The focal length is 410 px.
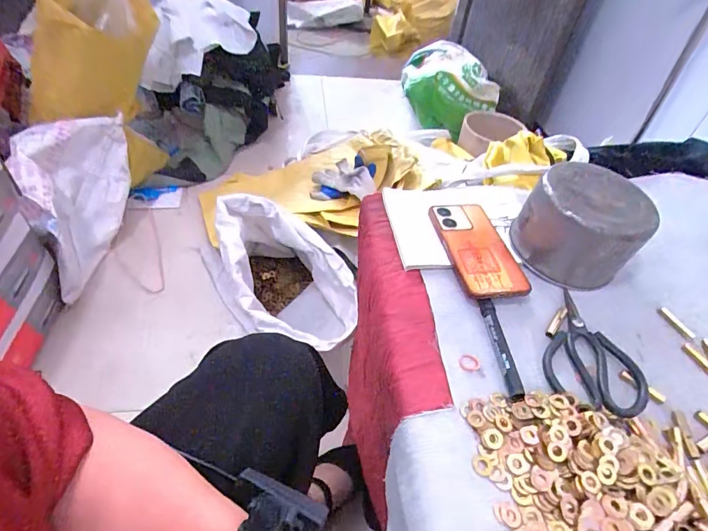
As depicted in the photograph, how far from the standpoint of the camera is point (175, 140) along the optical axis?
3.719 feet

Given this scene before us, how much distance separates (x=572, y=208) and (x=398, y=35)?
145.1 centimetres

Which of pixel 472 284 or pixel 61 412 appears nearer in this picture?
pixel 61 412

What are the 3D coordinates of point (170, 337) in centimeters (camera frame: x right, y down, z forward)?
(-39.6, 15.4, 89.2)

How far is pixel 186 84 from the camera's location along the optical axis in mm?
964

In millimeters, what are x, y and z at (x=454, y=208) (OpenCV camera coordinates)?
(134, -76, 552)

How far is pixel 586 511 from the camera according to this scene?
32.9 cm

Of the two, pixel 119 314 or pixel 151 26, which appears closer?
pixel 151 26

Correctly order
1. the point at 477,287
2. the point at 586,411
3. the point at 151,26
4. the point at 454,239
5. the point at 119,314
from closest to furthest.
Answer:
1. the point at 586,411
2. the point at 477,287
3. the point at 454,239
4. the point at 151,26
5. the point at 119,314

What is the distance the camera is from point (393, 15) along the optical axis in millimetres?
1587

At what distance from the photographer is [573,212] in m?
0.449

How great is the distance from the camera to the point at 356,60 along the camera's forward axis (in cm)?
179.2

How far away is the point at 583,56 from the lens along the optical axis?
1185 millimetres

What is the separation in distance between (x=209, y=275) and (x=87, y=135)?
370 mm

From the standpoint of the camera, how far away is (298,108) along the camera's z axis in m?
1.271

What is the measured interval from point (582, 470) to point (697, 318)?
0.855 ft

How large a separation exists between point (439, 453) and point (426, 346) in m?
0.105

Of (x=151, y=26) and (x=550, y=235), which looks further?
(x=151, y=26)

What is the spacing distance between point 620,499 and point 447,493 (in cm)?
13.5

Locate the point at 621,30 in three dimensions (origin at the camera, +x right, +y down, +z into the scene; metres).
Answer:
(0.729, -0.640, 1.127)

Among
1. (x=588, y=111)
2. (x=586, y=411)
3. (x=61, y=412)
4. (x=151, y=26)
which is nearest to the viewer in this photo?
(x=61, y=412)

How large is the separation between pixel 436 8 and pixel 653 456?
169.4cm

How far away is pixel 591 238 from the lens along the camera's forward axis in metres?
0.440
